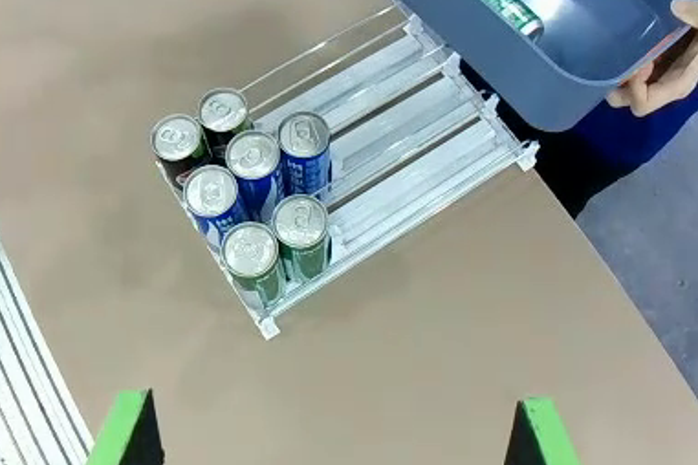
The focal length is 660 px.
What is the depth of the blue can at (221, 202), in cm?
62.0
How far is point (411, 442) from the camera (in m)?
0.66
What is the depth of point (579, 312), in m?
0.70
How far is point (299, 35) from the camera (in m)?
0.83
